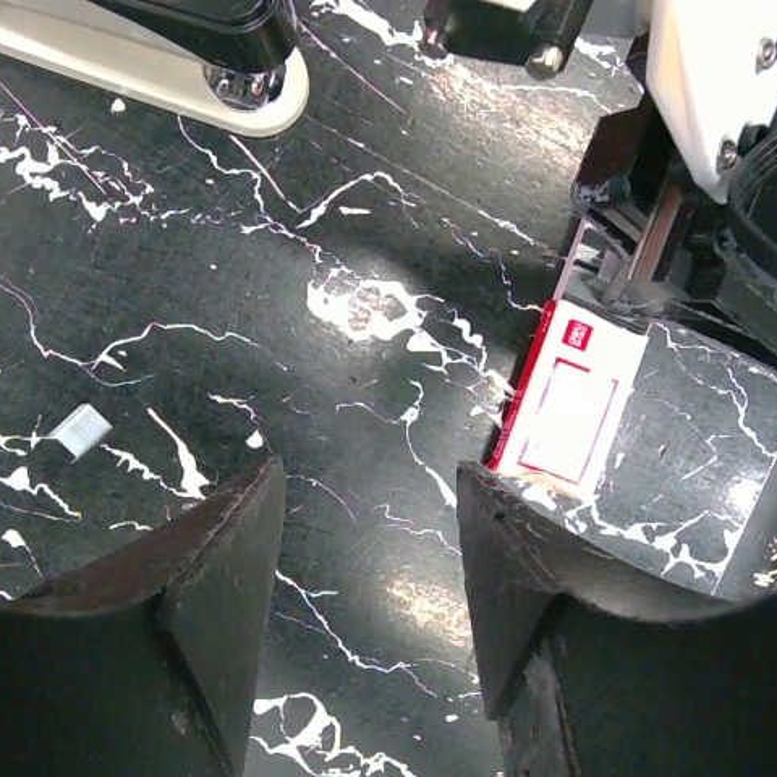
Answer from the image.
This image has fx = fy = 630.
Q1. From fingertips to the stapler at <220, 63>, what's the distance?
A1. Roughly 126 millimetres.

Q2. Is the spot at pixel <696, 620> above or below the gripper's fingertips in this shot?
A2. Below.

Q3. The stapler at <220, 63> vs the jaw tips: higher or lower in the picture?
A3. Higher.

